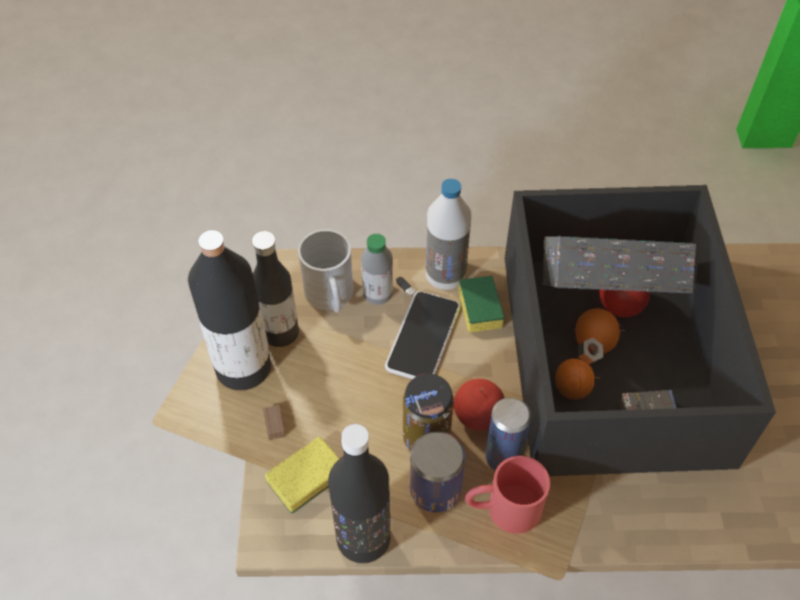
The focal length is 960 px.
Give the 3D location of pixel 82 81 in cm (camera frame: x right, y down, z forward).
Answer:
(-96.8, -66.6, 292.4)

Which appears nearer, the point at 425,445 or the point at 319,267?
the point at 425,445

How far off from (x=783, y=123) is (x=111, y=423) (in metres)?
1.957

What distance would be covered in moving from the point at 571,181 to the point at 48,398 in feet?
4.880

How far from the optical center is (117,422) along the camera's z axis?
2.244 m

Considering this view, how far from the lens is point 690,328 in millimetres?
1530

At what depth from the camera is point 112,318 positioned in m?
2.415

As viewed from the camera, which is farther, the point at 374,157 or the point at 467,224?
the point at 374,157

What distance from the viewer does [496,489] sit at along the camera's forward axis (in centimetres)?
127.5

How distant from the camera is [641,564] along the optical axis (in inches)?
51.62

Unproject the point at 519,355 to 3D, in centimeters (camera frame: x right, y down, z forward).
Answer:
(18.4, 8.5, 147.6)

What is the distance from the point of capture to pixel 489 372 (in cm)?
148.7

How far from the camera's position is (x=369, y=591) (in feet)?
6.598

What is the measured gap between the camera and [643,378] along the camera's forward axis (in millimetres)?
1476

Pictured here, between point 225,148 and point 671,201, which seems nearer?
point 671,201

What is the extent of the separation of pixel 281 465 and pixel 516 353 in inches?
16.08

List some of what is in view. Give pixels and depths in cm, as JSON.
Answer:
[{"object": "can", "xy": [507, 431], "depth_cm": 128.1}, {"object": "bottle", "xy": [274, 293], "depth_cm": 140.0}]

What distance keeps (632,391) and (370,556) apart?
476 millimetres
